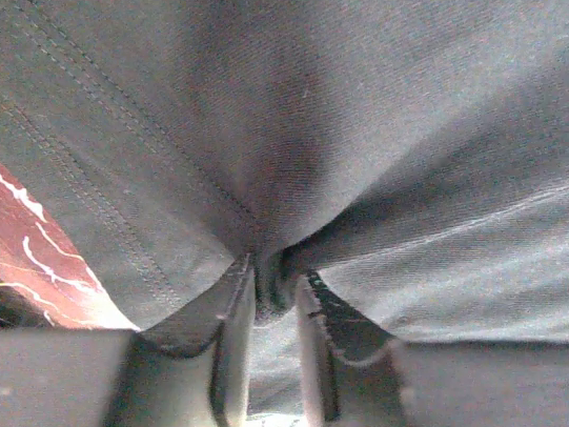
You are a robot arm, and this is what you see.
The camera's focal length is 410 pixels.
Operator: Say the depth of the surface at (81, 229). Use a full sentence.
Robot: From where the picture was taken, the surface at (81, 229) is about 146 mm away.
Operator: How far apart are the surface at (205, 337) and the surface at (368, 178) in real space, point to point? Use a full sentence.
Robot: The direct distance between the surface at (205, 337) and the surface at (368, 178) works out to 71 mm.
Operator: Let me know whether the surface at (405, 55) is farther from the camera than 200 mm. Reply YES or NO.
Robot: NO
Operator: Which is the closer of the two, the surface at (238, 113) or the surface at (350, 374)? Use a full sentence.
Robot: Of the surface at (238, 113) and the surface at (350, 374), nearest the camera position is the surface at (350, 374).
Operator: In three-dimensional space, how far apart are the surface at (238, 113) and the surface at (405, 55)? Reply in plain English.
Robot: Straight-line distance, the surface at (238, 113) to the surface at (405, 55): 46 mm.
